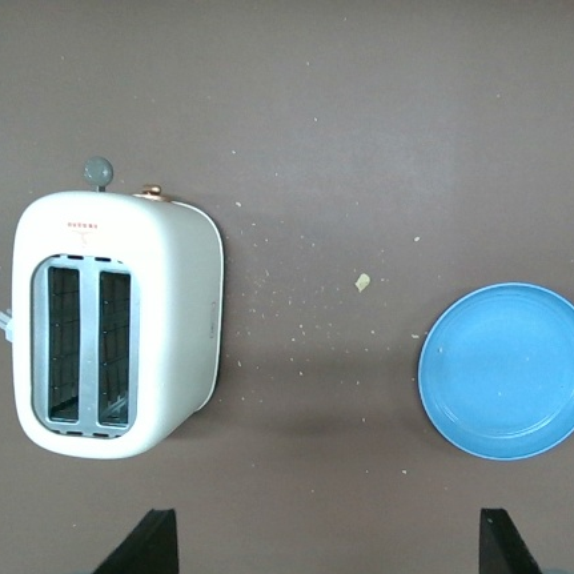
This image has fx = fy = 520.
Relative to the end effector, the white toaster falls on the left.
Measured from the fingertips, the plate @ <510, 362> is 44.5 cm away.
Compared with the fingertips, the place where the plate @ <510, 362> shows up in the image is higher.
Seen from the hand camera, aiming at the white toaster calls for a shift up.
